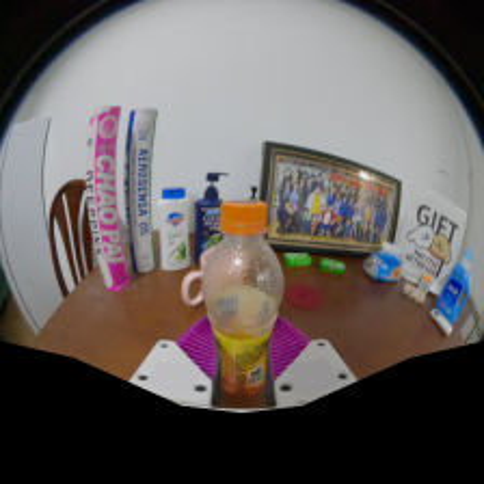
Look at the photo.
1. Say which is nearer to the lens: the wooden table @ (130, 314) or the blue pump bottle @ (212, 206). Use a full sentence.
In the depth comparison of the wooden table @ (130, 314) and the blue pump bottle @ (212, 206), the closer one is the wooden table.
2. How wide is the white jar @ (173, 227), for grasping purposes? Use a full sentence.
To fit around the white jar @ (173, 227), the fingers should spread 6.8cm.
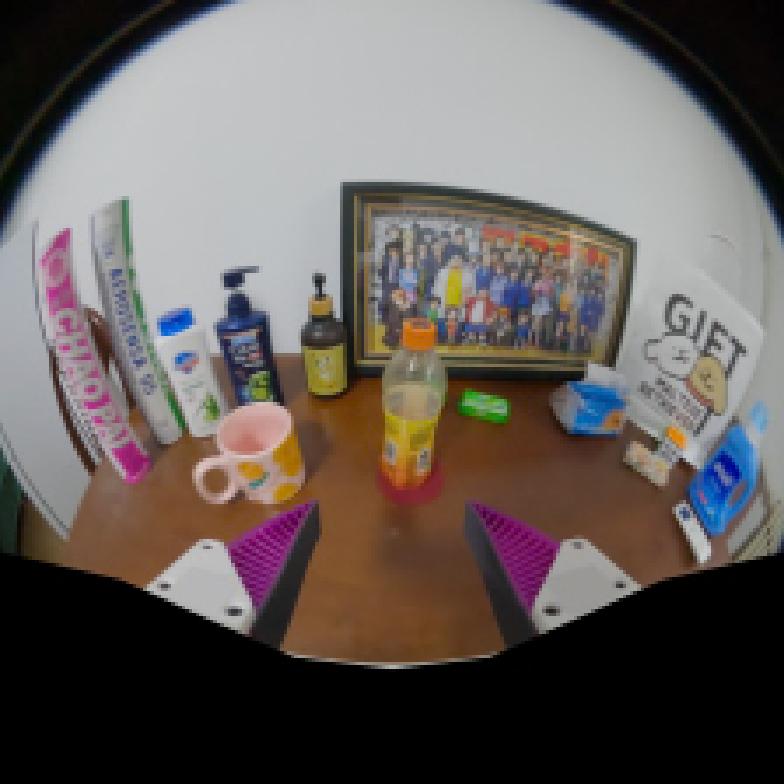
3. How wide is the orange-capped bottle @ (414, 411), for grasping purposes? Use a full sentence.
To fit around the orange-capped bottle @ (414, 411), the fingers should spread 5.7cm.
